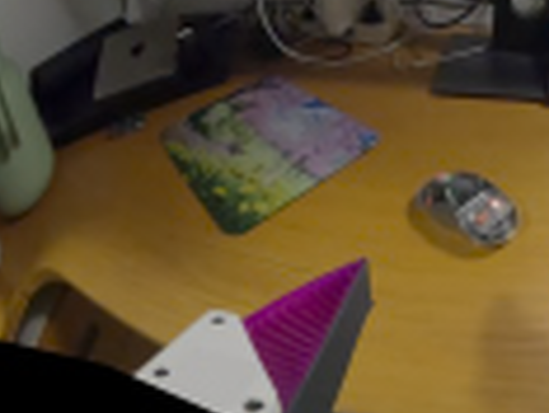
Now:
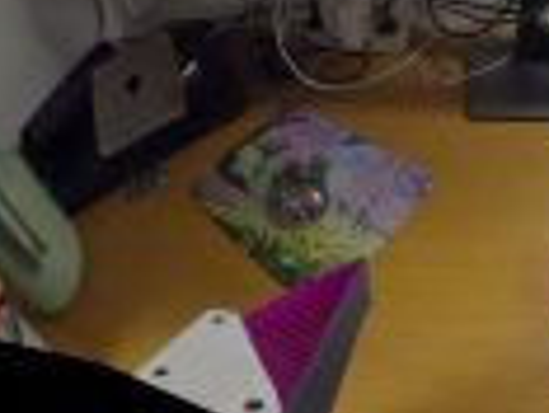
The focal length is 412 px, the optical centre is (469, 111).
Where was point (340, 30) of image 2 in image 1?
[325, 15]
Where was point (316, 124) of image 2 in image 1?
[287, 90]
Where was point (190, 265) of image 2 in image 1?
[137, 188]
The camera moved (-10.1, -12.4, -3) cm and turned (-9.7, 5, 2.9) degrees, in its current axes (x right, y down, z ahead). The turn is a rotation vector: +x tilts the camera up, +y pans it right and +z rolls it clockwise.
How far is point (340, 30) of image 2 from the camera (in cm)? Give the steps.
Match in image 1: (325, 15)
Lens distortion: too large to triangulate
Depth by eye ≈ 61.0 cm
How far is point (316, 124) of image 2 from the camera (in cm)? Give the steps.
Match in image 1: (287, 90)
Lens distortion: too large to triangulate
Depth by eye ≈ 55.1 cm
